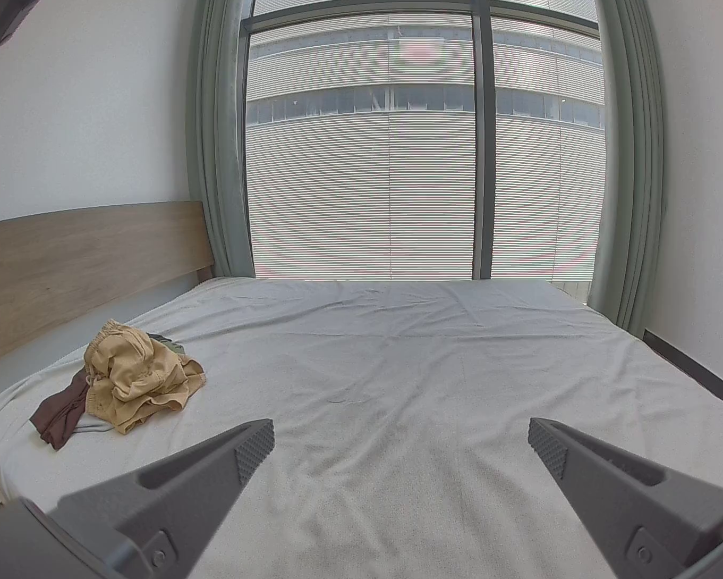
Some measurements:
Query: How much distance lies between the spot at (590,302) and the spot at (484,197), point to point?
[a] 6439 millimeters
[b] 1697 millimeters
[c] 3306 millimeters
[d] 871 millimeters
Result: d
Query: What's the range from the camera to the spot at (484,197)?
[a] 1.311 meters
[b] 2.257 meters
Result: a
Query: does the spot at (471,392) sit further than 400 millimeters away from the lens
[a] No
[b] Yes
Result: b
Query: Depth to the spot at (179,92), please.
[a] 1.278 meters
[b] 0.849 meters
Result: a
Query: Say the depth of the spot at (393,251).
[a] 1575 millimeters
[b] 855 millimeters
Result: a
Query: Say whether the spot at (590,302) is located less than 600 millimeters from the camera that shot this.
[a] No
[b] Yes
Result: a
